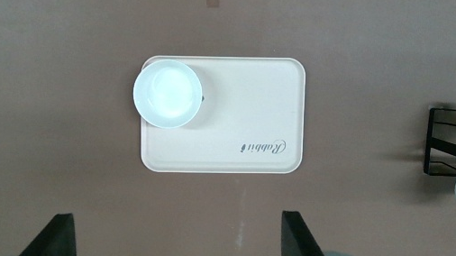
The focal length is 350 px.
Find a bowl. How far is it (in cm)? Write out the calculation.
Position in the image: (168, 94)
Endpoints: (168, 59), (168, 128)
Apparent size = 128 - 59 = 69 px
Physical size ≈ 12.2 cm
Depth = focal length * physical size / apparent size = 350 * 12.2 / 69 = 61.9 cm
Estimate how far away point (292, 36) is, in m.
0.65
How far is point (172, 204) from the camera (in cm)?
67.5
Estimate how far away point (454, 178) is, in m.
0.68
